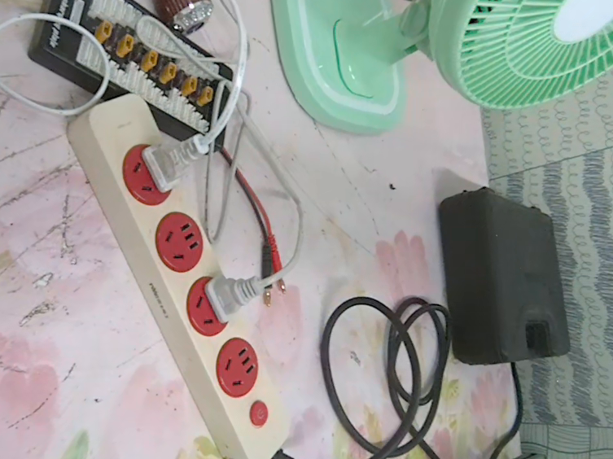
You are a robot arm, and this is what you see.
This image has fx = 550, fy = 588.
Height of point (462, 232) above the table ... 2.9 cm
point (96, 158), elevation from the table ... 1.8 cm
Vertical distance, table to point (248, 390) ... 3.1 cm
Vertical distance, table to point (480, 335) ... 3.8 cm
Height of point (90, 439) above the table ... 0.0 cm
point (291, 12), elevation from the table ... 2.0 cm
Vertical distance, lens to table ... 31.9 cm
